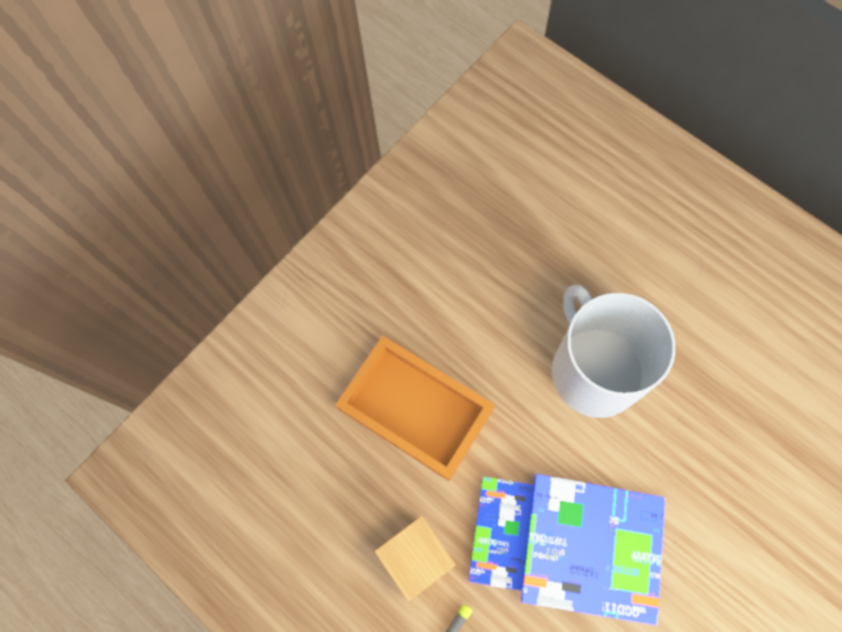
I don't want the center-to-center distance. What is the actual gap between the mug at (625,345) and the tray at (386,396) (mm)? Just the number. 63
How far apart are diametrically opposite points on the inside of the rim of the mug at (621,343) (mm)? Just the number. 85
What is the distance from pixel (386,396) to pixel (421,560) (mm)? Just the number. 161
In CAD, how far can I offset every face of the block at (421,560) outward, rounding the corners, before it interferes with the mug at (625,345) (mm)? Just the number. 174
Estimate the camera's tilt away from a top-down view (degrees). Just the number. 18
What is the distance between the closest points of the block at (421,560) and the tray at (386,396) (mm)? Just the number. 41
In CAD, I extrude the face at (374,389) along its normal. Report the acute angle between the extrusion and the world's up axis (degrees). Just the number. 0
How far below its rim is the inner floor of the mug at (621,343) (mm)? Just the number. 101
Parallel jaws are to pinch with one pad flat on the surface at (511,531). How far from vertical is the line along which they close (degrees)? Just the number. 0
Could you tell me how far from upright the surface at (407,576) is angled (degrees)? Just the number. 90
